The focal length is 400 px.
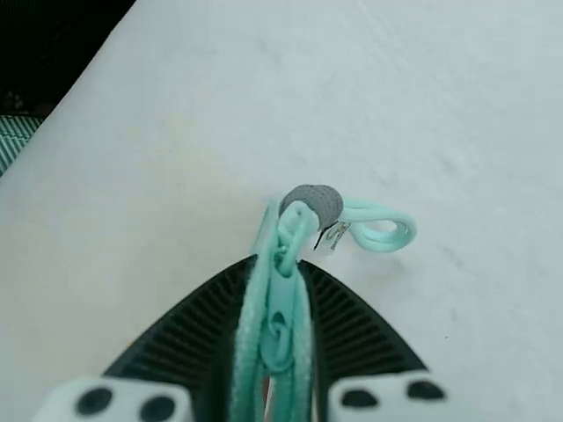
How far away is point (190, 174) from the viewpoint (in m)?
0.323

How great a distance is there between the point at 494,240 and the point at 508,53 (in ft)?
0.372

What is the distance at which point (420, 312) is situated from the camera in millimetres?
263

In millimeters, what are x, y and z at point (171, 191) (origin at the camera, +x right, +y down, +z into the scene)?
(-99, -17, 330)

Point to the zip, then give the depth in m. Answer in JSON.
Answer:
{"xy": [280, 303], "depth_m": 0.121}

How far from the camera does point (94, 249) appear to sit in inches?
14.31

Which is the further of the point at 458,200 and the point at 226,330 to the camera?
the point at 458,200

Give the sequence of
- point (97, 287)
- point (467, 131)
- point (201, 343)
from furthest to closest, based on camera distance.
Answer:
point (97, 287)
point (467, 131)
point (201, 343)

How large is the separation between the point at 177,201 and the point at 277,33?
6.02 inches

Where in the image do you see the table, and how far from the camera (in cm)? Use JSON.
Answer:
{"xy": [422, 88], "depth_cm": 25.7}

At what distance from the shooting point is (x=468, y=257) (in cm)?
25.1

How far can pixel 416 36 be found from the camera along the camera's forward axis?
0.257m

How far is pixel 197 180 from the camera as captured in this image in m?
0.320

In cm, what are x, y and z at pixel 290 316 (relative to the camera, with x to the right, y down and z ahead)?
(0.0, 3.1, 11.9)

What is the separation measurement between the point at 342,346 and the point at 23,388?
1.483 ft

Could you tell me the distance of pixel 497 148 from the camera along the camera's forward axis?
0.243 metres

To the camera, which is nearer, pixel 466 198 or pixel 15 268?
pixel 466 198

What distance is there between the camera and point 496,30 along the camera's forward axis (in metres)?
0.240

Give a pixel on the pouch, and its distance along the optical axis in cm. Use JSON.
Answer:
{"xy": [274, 352], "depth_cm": 11.5}

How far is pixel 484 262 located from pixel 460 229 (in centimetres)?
2.4
